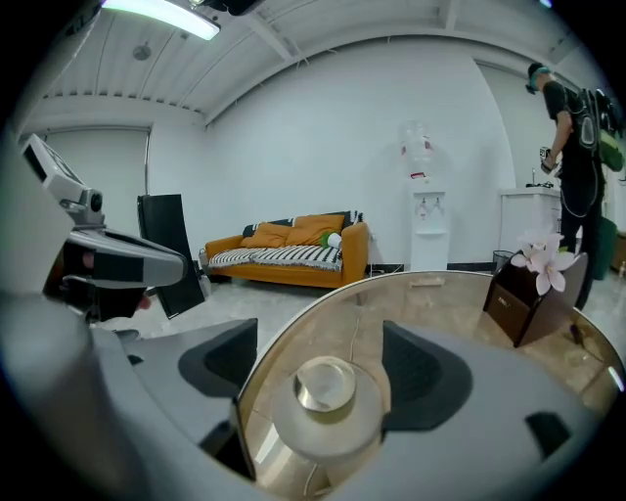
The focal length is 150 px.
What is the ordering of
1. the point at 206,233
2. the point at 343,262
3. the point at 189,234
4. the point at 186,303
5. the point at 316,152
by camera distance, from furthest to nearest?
1. the point at 206,233
2. the point at 189,234
3. the point at 316,152
4. the point at 186,303
5. the point at 343,262

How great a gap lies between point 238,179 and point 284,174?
2.974ft

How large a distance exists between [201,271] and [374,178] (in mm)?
2670

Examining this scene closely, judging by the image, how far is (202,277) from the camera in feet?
6.659

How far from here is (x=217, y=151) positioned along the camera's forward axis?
2.142m

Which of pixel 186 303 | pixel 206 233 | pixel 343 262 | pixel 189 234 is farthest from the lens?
pixel 206 233

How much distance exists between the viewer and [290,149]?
1618 mm

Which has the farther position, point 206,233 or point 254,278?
point 206,233

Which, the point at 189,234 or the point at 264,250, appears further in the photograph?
the point at 189,234

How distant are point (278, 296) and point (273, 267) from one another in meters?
0.335

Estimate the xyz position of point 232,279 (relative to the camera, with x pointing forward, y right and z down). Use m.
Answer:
(1.877, -1.134, 0.404)

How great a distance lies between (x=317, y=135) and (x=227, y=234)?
85.13 inches

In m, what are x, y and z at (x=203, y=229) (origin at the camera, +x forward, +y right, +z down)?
(2.269, -1.963, -0.369)

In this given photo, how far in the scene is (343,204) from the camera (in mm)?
1541

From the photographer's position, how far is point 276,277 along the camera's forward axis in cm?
119.3

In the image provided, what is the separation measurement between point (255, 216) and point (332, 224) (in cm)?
125.9

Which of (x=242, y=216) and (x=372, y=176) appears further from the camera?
(x=242, y=216)

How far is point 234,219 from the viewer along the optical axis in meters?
2.303

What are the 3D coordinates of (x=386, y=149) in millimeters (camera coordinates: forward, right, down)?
(1215, 716, -1000)

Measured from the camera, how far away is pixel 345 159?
1406mm

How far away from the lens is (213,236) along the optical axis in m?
2.443

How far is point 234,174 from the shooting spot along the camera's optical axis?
2.083 m

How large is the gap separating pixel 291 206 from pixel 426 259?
1549mm
